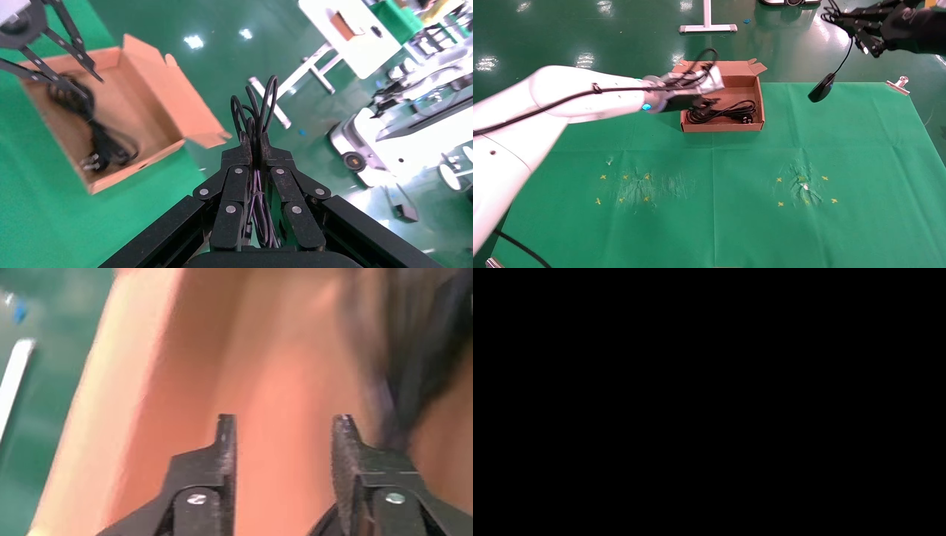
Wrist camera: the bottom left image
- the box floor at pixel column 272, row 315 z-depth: 342 mm
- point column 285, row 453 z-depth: 307 mm
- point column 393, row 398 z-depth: 243 mm
